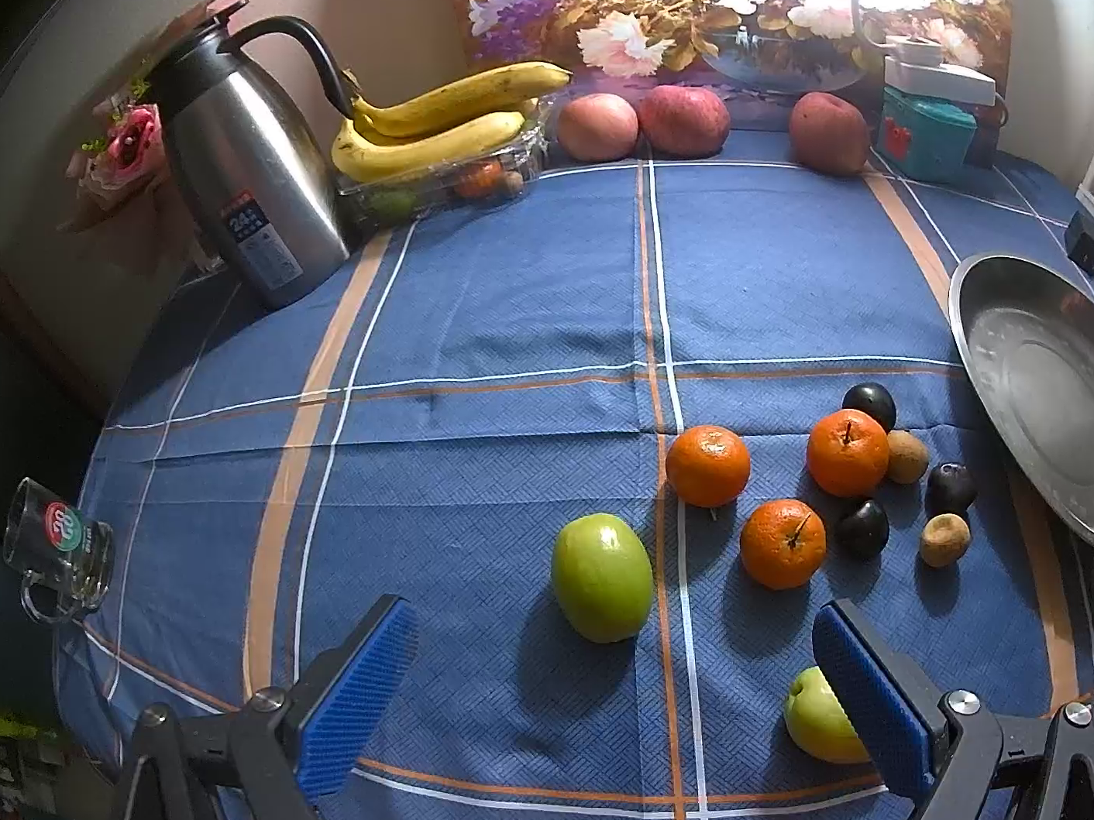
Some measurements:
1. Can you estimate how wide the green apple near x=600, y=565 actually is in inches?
1.5
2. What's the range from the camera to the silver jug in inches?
9.2
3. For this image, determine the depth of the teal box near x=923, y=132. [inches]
11.3
